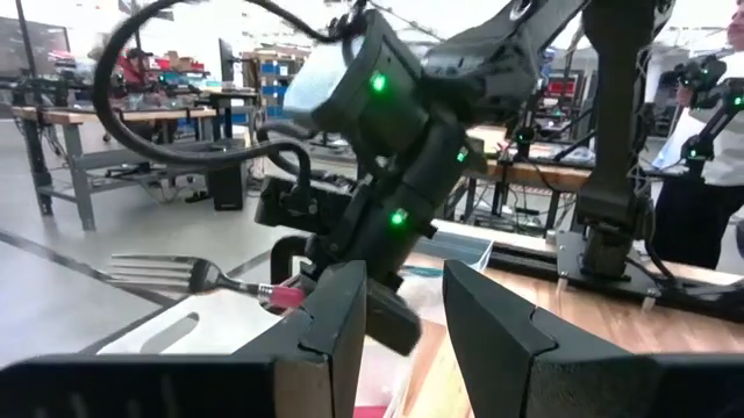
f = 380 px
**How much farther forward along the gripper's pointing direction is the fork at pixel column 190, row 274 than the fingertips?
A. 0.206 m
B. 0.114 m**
B

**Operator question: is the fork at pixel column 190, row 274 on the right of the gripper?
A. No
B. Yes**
A

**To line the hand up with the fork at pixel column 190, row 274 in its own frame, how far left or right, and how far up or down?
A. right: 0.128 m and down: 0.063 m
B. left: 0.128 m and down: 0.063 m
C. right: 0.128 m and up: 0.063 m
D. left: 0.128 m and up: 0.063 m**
B

